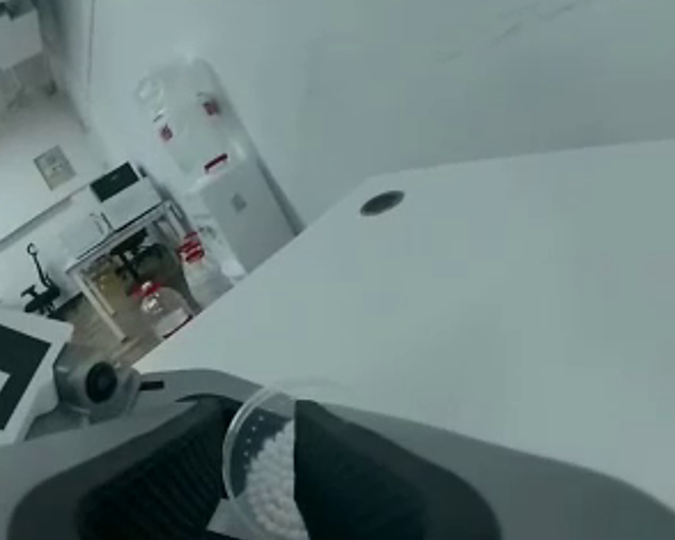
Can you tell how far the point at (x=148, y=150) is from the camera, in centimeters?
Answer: 234.5
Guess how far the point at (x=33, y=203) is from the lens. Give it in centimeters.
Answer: 372.8
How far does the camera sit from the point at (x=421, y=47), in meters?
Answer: 0.620
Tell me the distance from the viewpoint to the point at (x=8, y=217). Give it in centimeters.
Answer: 350.7
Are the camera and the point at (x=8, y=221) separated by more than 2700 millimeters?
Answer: Yes
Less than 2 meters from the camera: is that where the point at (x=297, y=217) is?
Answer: Yes
